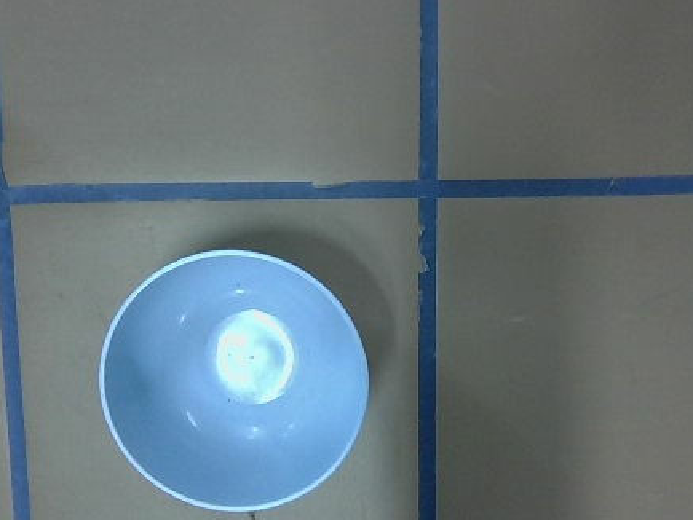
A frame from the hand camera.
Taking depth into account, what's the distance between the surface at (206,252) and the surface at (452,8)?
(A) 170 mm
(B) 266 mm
(A)
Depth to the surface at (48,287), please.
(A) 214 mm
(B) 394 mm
(B)
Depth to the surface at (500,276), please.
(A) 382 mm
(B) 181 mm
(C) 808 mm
(A)
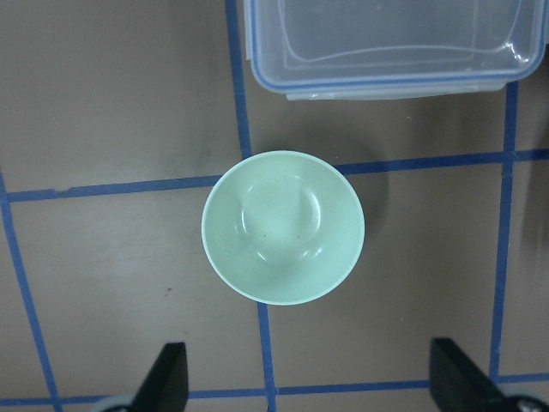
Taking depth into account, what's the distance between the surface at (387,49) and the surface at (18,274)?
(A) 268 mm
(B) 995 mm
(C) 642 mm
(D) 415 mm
(D)
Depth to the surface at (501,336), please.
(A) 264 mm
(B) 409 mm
(B)
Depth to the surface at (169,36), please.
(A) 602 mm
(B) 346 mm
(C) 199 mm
(B)
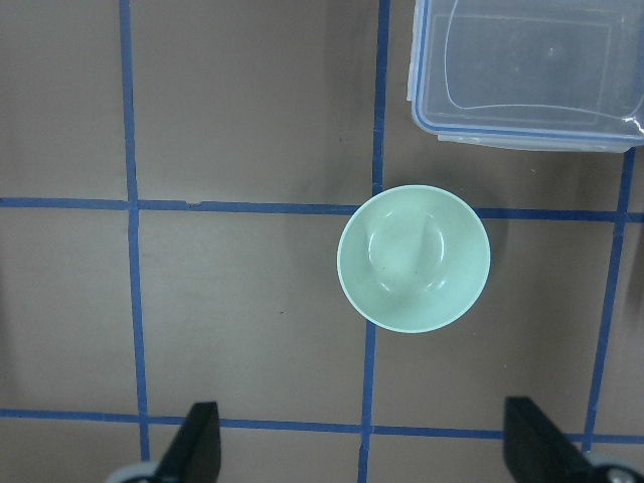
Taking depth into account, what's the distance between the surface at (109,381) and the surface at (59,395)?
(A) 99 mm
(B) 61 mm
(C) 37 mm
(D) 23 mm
(B)
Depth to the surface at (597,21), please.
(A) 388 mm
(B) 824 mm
(A)
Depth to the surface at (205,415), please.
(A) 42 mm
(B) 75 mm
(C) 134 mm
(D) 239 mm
(C)
